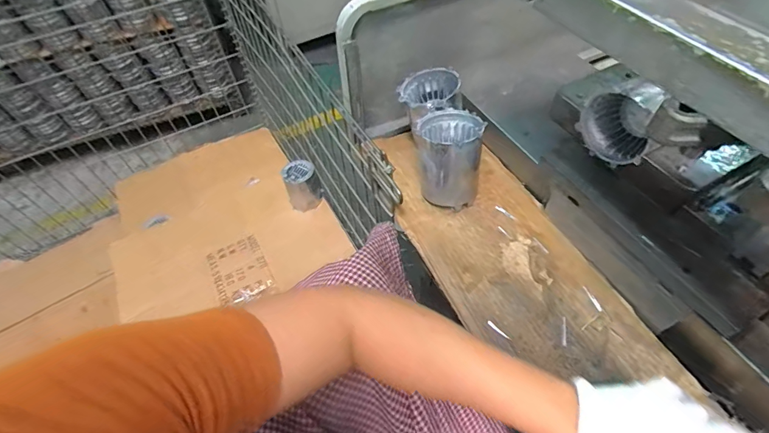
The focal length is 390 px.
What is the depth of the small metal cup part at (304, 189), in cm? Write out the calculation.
Edges: (294, 160), (311, 209)
Physical span ~ 14.8 cm
Apparent span = sqrt((311 - 294)**2 + (209 - 160)**2) = 52 px
Distance from the camera = focal length * physical span / apparent span = 390 * 14.8 / 52 = 111.0 cm
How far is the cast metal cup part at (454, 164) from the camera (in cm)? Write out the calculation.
Edges: (449, 108), (449, 208)
Physical span ~ 15.1 cm
Apparent span = 208 - 108 = 100 px
Distance from the camera = focal length * physical span / apparent span = 390 * 15.1 / 100 = 58.9 cm
